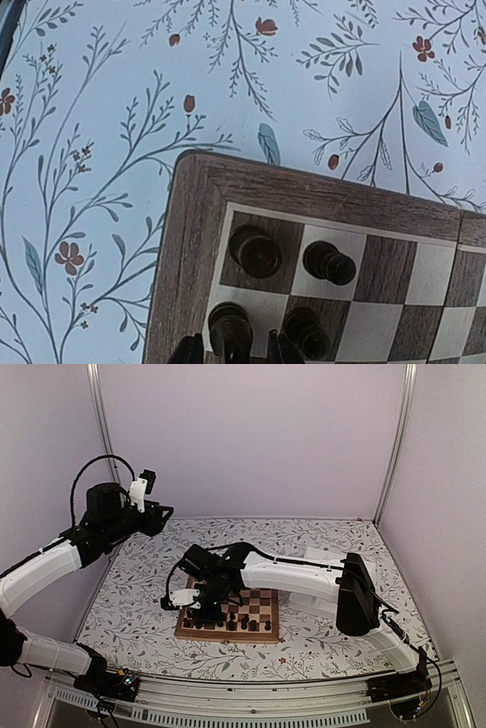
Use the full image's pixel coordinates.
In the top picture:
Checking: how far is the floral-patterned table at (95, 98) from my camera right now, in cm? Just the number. 14.7
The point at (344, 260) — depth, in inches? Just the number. 4.2
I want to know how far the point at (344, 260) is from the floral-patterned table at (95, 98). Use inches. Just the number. 5.3
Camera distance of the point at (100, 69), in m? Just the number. 0.148
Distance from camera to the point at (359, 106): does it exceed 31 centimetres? No.
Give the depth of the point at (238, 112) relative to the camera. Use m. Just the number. 0.156
